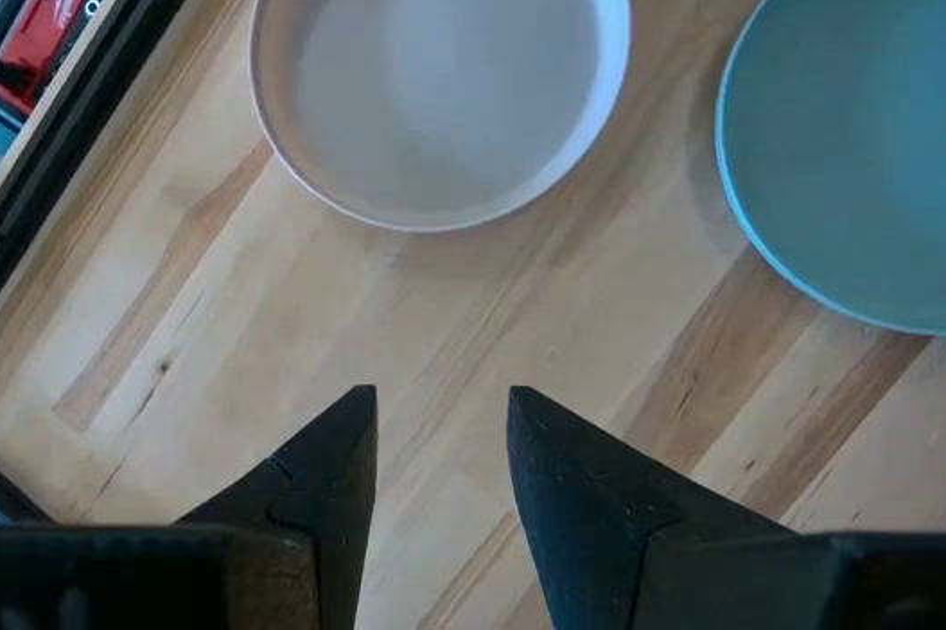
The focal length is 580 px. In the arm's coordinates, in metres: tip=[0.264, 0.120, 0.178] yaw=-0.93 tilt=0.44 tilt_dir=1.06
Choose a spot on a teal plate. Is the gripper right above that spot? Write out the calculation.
Teal plate: pixel (842, 106)
Spot straight below the gripper: (488, 369)
Offset right in the image ≈ 0.164 m
Offset up in the image ≈ 0.122 m
Image right, in the arm's axes = (cos(yaw), sin(yaw)) = (cos(-0.93), sin(-0.93)) = (0.598, -0.802)
Image up, in the arm's axes = (-sin(yaw), cos(yaw)) = (0.802, 0.598)
Move = offset right × image right + offset up × image up = 0.164 × (0.598, -0.802) + 0.122 × (0.802, 0.598) = (0.196, -0.059) m
Goal = tip + move = (0.264, 0.120) + (0.196, -0.059) = (0.460, 0.061) m
Length of the move = √(0.196² + (-0.059)²) = 0.205 m
Lined up (within 0.02 m)? 0.205 ≥ 0.02, so no
